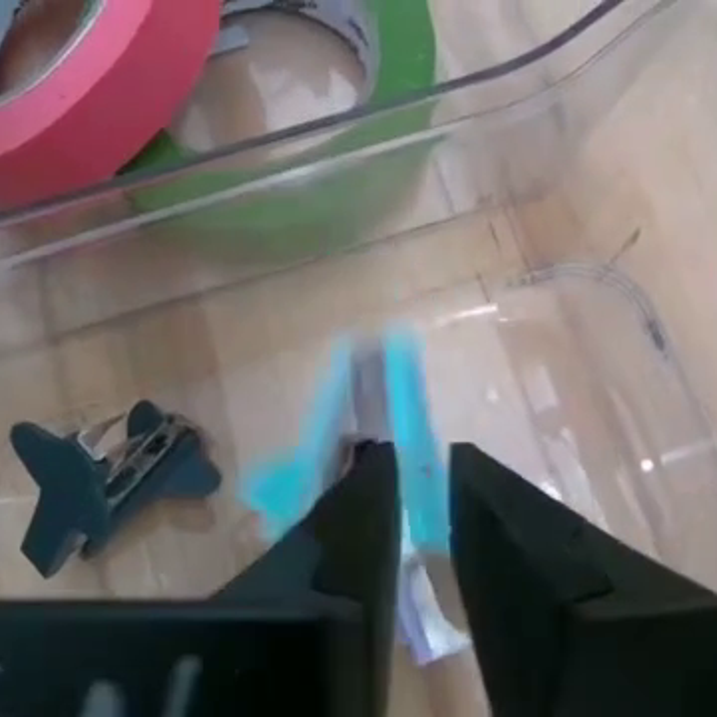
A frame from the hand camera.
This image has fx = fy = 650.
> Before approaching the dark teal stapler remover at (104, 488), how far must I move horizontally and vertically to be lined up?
Move 7.4 centimeters to the left and 2.6 centimeters down to align with the dark teal stapler remover at (104, 488).
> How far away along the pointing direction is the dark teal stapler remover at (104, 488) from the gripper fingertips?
The dark teal stapler remover at (104, 488): 4.0 centimeters.
